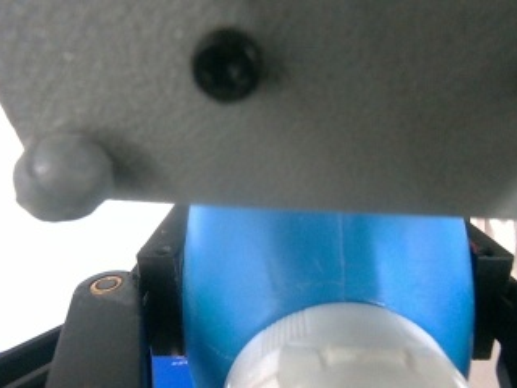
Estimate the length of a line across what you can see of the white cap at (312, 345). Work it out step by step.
True size: about 3.1 cm
Endpoints: (246, 345), (437, 345)
Size in pixels = 437 - 246 = 191 px
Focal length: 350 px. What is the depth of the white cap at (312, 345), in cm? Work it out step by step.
Depth = focal length * true size / size in pixels = 350 * 3.1 / 191 = 5.7 cm
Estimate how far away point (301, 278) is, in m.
0.063
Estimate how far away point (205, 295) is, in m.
0.069
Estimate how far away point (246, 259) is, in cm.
6.6
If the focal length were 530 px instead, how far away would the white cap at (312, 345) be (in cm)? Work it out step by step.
Depth = focal length * true size / size in pixels = 530 * 3.1 / 191 = 8.6 cm
